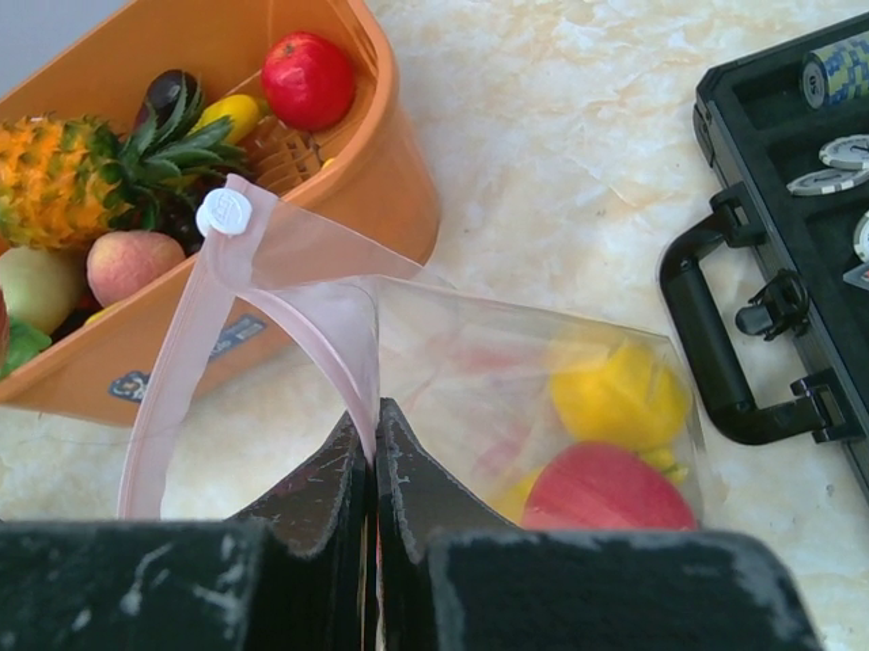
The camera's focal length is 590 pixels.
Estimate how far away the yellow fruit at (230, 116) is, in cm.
48.4
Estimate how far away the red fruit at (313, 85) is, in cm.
48.6
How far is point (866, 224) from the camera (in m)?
0.313
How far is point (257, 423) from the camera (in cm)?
47.6
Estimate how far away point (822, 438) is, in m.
0.294
